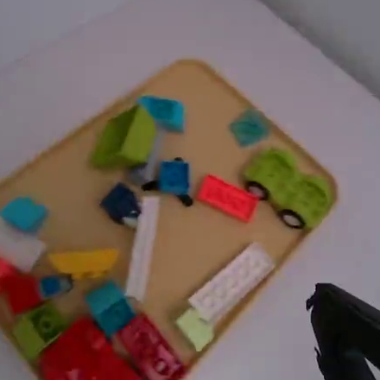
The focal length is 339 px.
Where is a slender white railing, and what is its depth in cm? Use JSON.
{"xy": [142, 247], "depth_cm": 31.5}
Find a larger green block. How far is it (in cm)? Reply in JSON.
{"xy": [126, 137], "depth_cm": 35.7}
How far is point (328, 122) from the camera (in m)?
0.452
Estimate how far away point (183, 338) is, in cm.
32.4
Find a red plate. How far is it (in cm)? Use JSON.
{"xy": [227, 199], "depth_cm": 37.9}
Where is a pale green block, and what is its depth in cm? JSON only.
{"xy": [194, 328], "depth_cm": 30.2}
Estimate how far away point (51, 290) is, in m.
0.291
